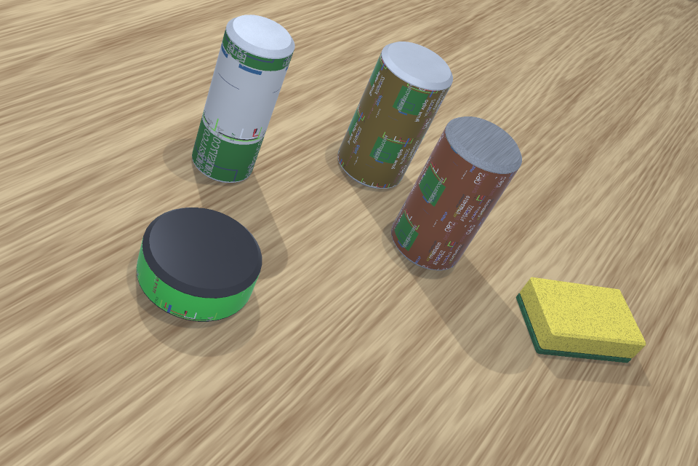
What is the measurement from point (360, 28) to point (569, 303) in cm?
44.6

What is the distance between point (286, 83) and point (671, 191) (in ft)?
1.549

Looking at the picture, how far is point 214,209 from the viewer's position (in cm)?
61.4

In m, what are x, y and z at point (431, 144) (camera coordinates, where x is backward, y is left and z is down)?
(-0.790, -0.086, -0.092)

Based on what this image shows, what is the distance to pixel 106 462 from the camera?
43.9cm

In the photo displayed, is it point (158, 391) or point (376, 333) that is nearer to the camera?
point (158, 391)

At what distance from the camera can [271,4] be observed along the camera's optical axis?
879 mm

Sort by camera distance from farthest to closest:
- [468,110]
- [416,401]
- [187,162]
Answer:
1. [468,110]
2. [187,162]
3. [416,401]

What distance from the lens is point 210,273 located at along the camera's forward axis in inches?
20.43

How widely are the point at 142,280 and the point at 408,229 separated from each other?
22.5 centimetres

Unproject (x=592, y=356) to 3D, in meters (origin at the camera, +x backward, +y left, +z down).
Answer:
(-0.640, -0.205, 0.104)

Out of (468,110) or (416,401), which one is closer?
(416,401)

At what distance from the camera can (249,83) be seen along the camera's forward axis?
0.568 metres

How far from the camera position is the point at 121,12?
0.764 metres

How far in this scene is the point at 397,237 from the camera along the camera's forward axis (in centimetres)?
65.0

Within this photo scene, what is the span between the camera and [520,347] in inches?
24.59

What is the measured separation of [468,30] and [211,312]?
2.110 ft
